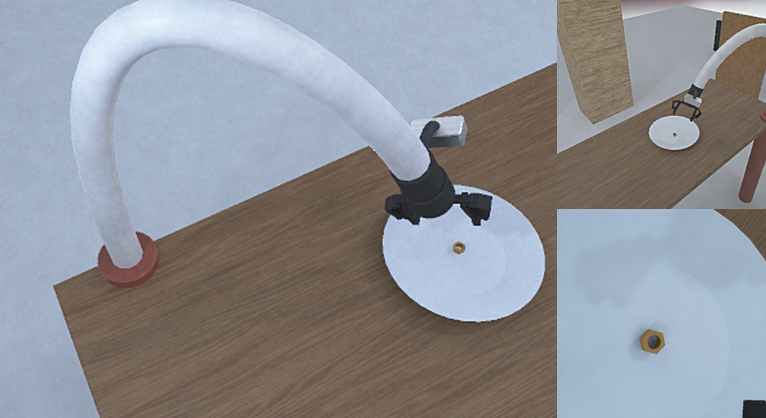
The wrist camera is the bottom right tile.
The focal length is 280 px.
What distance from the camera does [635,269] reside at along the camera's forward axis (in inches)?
8.25

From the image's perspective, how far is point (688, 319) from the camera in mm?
225

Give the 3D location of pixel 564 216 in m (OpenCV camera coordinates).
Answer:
(-0.060, -0.060, 0.175)

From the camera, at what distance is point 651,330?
20.5cm

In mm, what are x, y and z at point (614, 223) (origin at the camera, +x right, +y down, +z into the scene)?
(-33, -62, 192)

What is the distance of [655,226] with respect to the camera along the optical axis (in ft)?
0.670

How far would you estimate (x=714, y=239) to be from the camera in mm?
219

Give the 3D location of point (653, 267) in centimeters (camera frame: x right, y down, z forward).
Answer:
(-0.6, -3.5, 21.5)

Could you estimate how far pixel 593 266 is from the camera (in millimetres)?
195

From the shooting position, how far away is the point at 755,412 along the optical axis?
0.102 metres

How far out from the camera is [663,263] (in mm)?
217

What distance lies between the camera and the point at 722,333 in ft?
0.778
